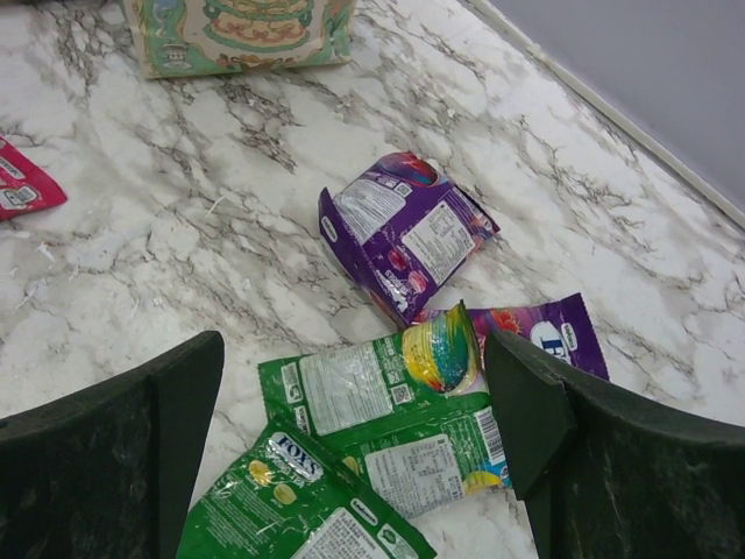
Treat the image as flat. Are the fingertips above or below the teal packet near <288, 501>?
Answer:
above
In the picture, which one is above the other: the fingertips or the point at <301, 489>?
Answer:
the fingertips
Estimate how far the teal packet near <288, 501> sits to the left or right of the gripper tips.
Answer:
left by 1.9 inches
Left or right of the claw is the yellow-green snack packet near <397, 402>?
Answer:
right
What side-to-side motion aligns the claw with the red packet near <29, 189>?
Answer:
left by 10.5 inches
